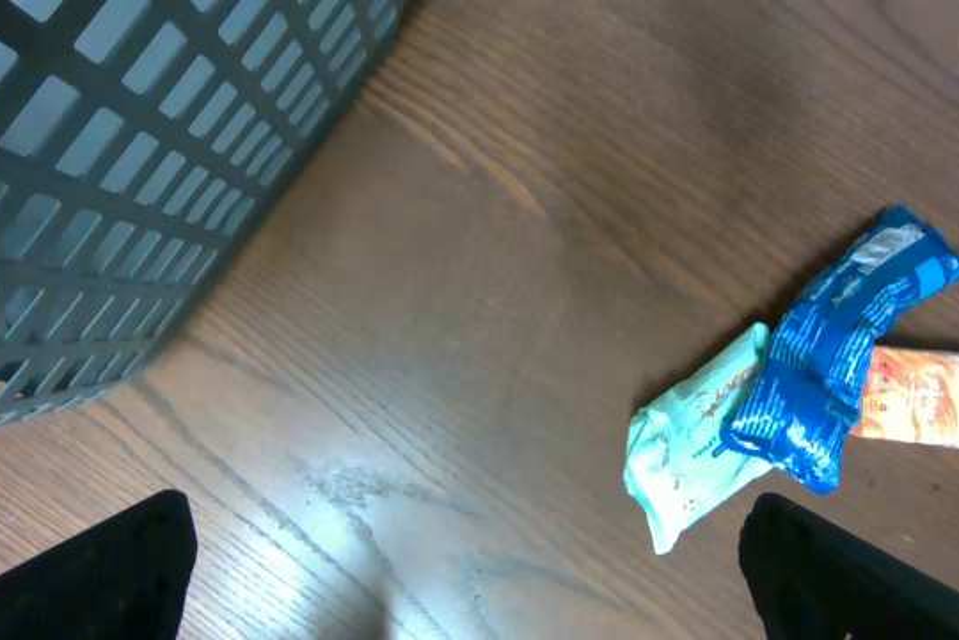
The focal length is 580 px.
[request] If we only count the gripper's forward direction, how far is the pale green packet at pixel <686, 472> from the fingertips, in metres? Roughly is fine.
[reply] 0.18
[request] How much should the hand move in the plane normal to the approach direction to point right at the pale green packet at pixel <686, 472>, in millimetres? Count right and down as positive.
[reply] [126, 147]
